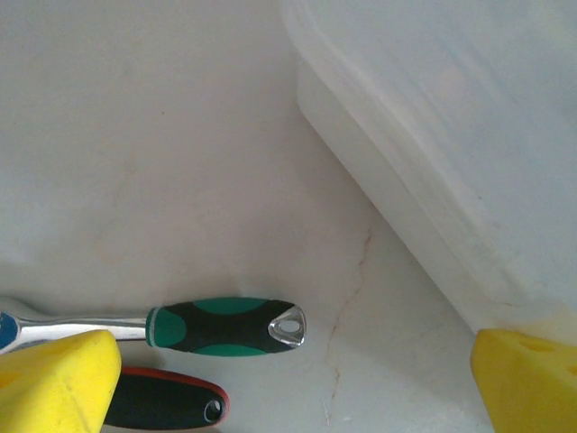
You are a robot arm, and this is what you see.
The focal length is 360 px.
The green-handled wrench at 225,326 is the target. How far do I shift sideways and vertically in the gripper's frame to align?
0.027m left, 0.030m down
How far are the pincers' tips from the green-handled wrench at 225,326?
roughly 0.057m
